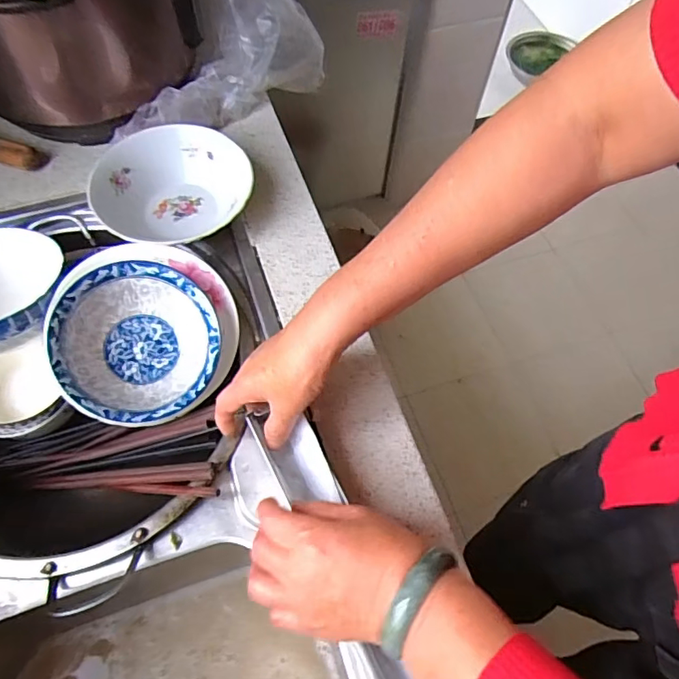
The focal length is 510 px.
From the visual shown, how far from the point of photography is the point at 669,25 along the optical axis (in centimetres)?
23.3

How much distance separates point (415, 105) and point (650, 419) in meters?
1.077

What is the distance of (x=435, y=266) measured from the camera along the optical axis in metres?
0.337

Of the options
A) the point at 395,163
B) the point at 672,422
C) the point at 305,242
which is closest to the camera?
the point at 672,422

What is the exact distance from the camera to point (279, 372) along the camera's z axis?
37.5 centimetres

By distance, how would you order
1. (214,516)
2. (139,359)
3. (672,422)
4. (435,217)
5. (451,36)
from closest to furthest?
(435,217)
(672,422)
(214,516)
(139,359)
(451,36)

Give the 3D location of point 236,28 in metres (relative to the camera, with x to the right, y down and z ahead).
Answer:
(-0.126, -0.381, 0.631)

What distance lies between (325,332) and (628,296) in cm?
118.1

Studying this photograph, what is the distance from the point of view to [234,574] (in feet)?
1.884

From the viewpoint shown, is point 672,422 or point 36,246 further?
point 36,246

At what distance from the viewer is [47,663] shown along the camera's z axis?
20.76 inches

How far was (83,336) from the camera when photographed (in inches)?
19.47

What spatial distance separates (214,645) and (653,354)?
118.9 centimetres

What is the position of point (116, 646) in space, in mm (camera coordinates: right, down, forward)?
(-231, 320, 535)

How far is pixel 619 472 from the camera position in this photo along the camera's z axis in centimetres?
37.9

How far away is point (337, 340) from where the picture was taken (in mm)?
356

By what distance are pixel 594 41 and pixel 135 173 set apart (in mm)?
477

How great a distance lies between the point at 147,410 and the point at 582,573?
0.422 metres

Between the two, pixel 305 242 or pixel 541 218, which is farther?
pixel 305 242

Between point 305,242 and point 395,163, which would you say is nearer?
point 305,242

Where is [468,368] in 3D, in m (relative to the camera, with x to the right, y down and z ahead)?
(0.322, 0.072, 1.282)

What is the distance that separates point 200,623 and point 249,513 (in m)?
0.195

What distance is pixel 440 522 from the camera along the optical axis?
0.432 m
